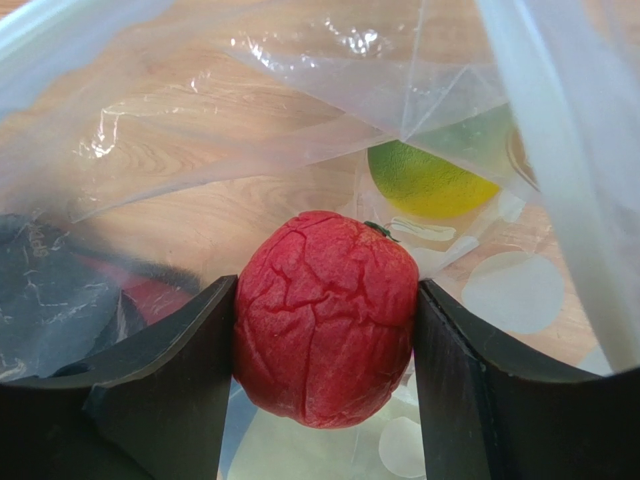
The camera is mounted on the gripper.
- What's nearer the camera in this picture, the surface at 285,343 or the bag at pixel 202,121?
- the surface at 285,343
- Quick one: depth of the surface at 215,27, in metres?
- 0.32 metres
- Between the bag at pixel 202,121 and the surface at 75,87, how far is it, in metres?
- 0.14 metres
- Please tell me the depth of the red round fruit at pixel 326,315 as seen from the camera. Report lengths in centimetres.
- 11 centimetres
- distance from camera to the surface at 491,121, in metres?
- 0.25 metres
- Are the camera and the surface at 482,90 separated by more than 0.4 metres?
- no
